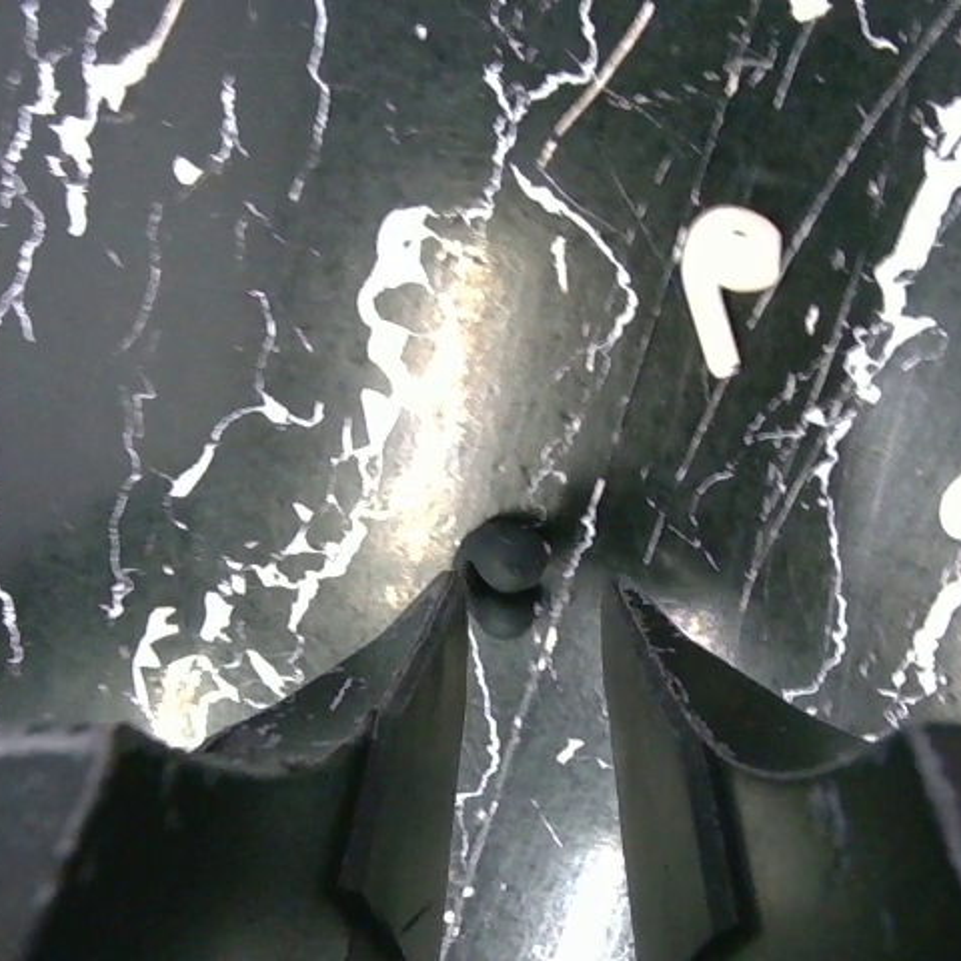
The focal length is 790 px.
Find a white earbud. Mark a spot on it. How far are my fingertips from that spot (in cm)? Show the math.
Where the fingertips would meet: pixel (529, 591), depth ≈ 14.9 cm
White earbud: pixel (733, 245), depth ≈ 14.3 cm
Forward = object depth − fingertip depth = 14.3 − 14.9 = -0.6 cm
Right of the fingertips ≈ 3.8 cm
Down from the fingertips ≈ -6.4 cm
Straight-line distance = √(forward² + right² + down²) = √((-0.6)² + 3.8² + (-6.4)²) = 7.5 cm
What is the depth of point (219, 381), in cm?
19.1
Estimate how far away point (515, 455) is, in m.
0.176
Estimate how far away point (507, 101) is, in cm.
15.9
